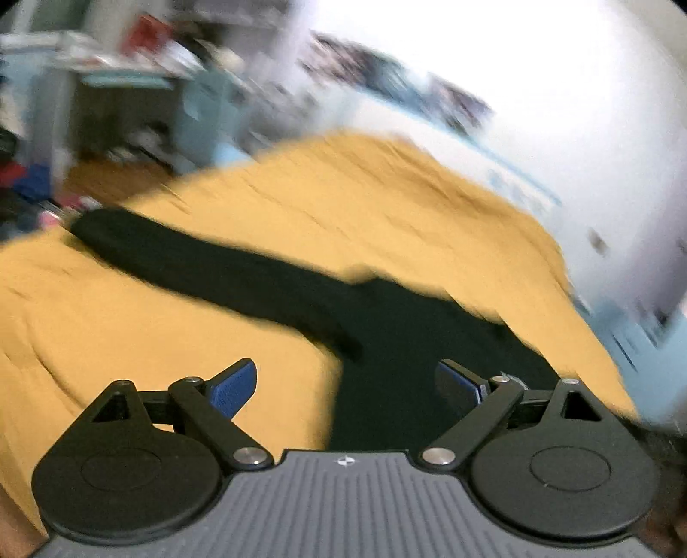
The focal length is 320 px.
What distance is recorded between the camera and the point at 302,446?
328mm

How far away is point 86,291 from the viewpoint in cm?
30.5

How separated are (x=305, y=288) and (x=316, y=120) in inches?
75.19

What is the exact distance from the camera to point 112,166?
1756mm

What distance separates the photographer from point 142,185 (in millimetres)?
1702

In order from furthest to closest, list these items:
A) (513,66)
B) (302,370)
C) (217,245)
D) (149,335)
(513,66) → (217,245) → (302,370) → (149,335)

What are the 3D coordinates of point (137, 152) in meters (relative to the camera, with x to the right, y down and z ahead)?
(-1.666, -1.046, 1.921)

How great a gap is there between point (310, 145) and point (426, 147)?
35.73 inches

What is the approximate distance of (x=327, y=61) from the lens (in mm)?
1877

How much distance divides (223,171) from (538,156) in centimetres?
204.0

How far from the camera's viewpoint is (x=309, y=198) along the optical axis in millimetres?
947

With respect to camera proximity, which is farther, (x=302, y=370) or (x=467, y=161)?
(x=467, y=161)

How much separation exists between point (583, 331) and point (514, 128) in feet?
4.819

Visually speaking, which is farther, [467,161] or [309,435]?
[467,161]

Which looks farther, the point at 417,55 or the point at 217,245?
the point at 417,55

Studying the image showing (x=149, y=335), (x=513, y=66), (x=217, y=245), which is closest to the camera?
(x=149, y=335)

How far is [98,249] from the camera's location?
36.1cm

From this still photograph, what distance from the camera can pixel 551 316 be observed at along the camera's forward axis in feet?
3.509

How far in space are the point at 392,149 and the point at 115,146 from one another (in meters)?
2.239

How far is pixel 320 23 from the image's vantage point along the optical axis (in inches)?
68.55

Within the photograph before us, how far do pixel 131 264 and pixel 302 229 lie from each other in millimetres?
441

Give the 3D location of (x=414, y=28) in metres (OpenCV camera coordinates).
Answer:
(0.444, -1.798, 1.659)

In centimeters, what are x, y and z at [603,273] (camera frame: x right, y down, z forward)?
(203.8, -10.2, 199.2)
